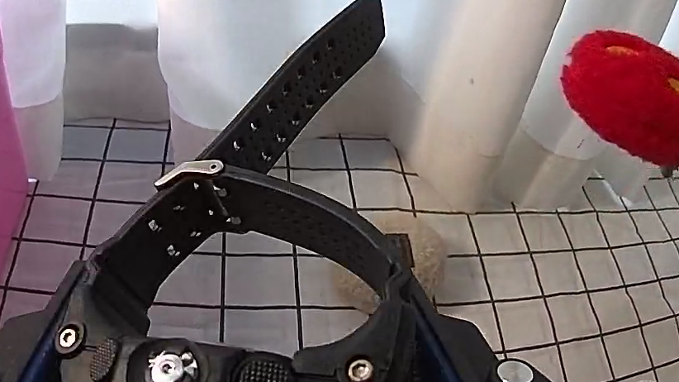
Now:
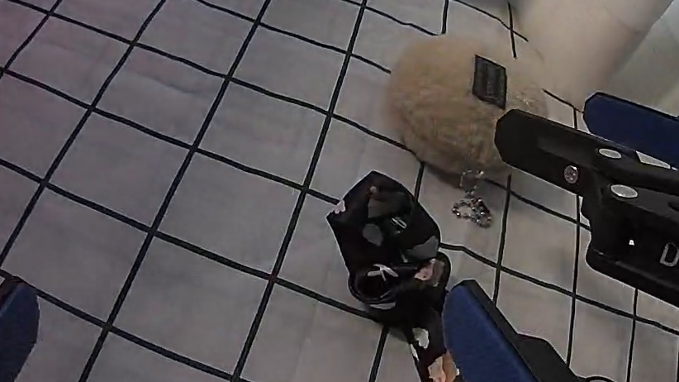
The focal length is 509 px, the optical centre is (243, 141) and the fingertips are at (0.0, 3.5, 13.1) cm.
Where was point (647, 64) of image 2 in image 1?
[511, 164]
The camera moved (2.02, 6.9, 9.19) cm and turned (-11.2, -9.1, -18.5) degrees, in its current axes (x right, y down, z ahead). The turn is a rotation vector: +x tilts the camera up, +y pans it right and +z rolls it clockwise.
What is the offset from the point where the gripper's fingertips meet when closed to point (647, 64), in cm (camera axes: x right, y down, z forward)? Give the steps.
Same point in image 1: (511, 164)
Lens distortion: too large to triangulate
Estimated depth ≈ 22.5 cm
Right of the camera ≈ 23.6 cm
Down from the camera ≈ -4.5 cm
Offset = (right, down, depth) − fingertips = (23.6, -4.5, 22.5) − (0.0, 3.5, 13.1) = (23.6, -8.0, 9.4) cm
Between the fingers? no
